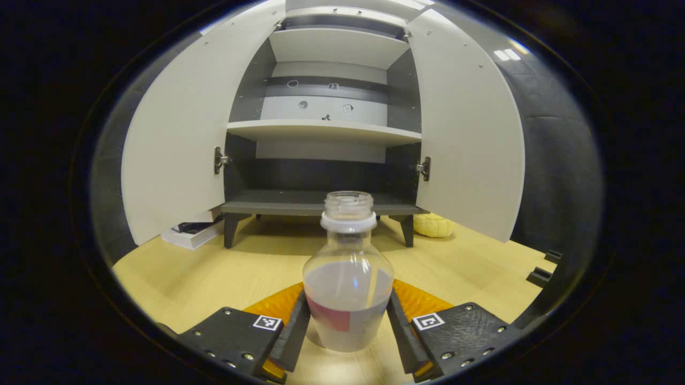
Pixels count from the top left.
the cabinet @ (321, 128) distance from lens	34 cm
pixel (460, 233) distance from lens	52 cm
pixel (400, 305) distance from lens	9 cm
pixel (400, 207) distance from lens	39 cm
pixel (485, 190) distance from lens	21 cm
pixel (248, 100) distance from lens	38 cm
